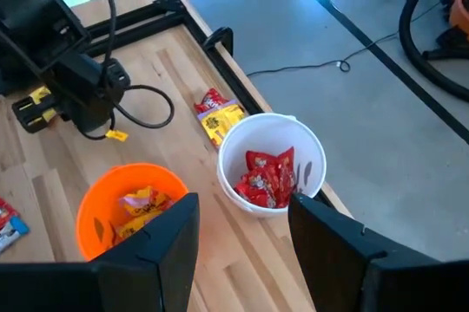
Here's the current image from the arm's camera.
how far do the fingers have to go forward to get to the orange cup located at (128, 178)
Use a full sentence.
Looking down the gripper's axis, the fingertips are behind the orange cup located at (128, 178) by 263 mm.
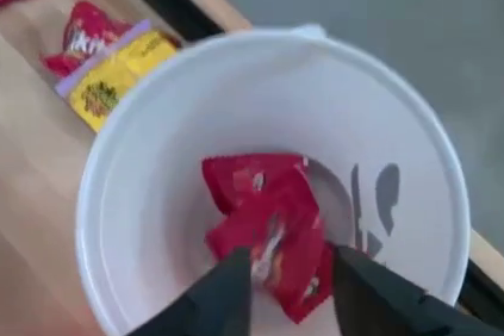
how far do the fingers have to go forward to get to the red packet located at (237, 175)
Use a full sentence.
Looking down the gripper's axis, the fingertips are behind the red packet located at (237, 175) by 132 mm.
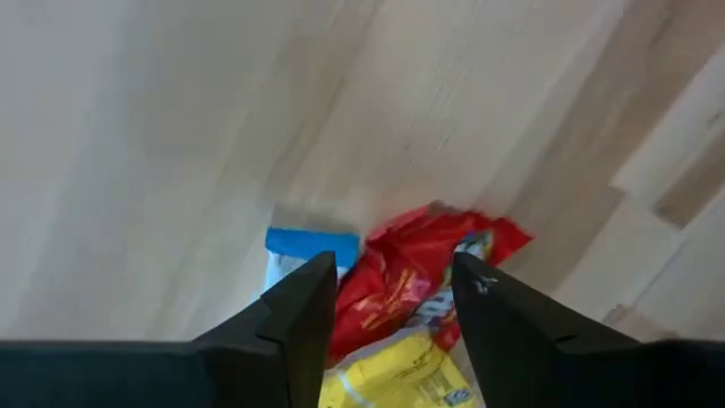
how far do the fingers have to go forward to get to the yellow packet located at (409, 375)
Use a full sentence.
Looking down the gripper's axis, the fingertips are behind the yellow packet located at (409, 375) by 27 mm.
